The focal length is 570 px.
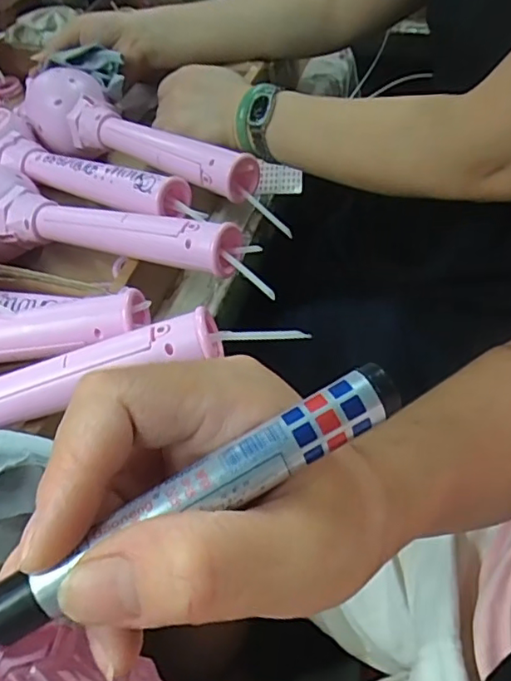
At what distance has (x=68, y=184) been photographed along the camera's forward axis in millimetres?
474

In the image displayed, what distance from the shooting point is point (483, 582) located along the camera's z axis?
397 millimetres

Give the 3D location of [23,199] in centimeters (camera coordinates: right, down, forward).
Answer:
(-18.6, -11.3, 45.5)

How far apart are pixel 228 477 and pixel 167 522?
0.018 m

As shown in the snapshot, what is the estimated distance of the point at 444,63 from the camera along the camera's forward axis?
23.09 inches

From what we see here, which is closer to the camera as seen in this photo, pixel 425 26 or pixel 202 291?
pixel 202 291

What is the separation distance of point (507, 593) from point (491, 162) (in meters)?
0.283

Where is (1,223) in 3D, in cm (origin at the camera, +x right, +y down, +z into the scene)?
(-20.2, -9.3, 45.1)

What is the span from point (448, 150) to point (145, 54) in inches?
14.01

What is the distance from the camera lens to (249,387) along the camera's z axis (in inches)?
5.96

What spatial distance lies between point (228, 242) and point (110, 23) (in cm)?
32.1

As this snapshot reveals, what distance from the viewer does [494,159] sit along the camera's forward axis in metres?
0.369

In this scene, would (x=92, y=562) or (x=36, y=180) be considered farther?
(x=36, y=180)

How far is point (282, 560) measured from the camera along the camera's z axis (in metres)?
0.131

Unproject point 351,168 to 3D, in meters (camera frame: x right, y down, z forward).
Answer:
(0.073, -0.130, 0.428)

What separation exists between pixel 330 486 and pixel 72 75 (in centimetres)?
51.3

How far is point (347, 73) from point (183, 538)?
2.312 feet

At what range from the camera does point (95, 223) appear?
1.364ft

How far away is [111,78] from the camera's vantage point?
1.803 feet

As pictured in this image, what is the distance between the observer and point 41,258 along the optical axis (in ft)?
1.621

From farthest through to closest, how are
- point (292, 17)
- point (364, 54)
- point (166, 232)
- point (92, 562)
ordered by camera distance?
point (364, 54), point (292, 17), point (166, 232), point (92, 562)

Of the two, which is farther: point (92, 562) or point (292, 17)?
point (292, 17)

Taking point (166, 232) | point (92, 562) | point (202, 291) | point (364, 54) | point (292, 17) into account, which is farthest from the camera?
point (364, 54)
